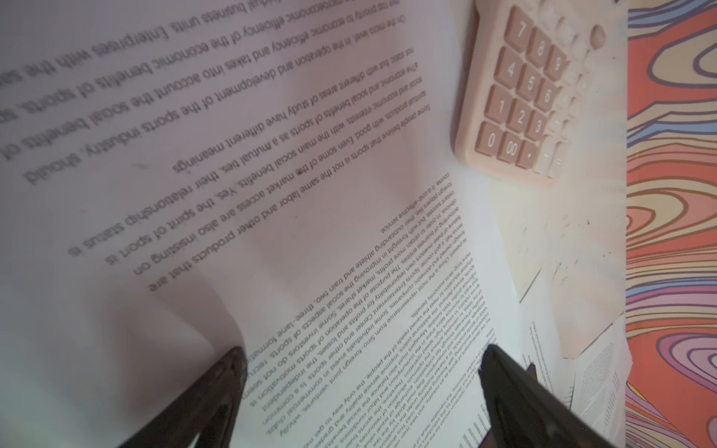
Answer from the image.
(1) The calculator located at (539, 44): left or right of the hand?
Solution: right
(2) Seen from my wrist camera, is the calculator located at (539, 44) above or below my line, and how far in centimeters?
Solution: up by 10.7
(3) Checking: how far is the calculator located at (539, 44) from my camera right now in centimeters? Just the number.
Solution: 13.9
